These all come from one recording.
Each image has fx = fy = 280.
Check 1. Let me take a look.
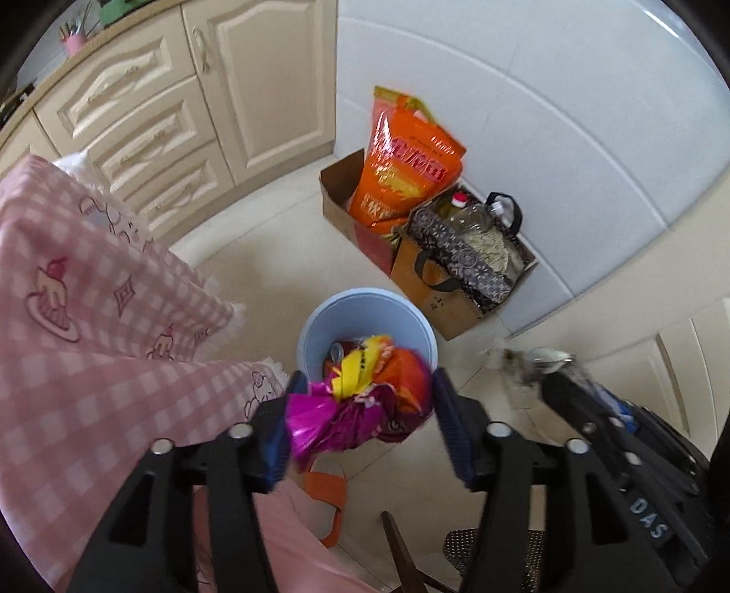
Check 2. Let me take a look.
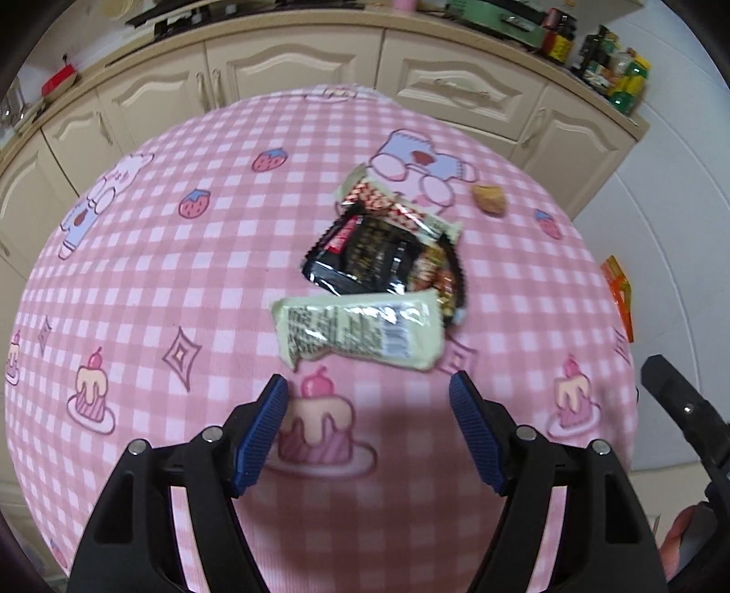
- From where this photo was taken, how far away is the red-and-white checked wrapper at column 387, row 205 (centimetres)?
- approximately 16.1cm
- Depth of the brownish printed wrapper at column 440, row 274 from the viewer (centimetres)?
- approximately 13.5cm
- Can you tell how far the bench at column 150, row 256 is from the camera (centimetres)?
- approximately 14.3cm
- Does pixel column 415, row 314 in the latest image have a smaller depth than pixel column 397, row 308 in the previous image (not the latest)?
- yes
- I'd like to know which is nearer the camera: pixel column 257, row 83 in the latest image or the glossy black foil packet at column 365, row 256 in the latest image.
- the glossy black foil packet at column 365, row 256 in the latest image
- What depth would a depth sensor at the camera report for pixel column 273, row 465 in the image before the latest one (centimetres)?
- approximately 6.8cm
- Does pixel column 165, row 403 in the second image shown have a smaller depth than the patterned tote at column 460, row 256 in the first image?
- yes
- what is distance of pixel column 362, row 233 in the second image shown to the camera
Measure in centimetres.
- approximately 14.7cm
